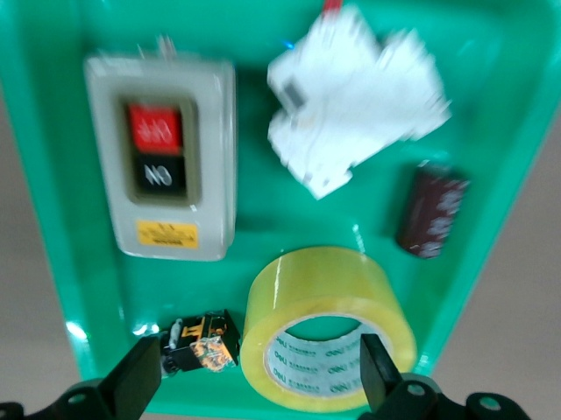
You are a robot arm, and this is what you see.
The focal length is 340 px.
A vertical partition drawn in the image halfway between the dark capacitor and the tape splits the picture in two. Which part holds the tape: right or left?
left

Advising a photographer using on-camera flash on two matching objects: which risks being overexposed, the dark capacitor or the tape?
the dark capacitor

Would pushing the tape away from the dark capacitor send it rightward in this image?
no

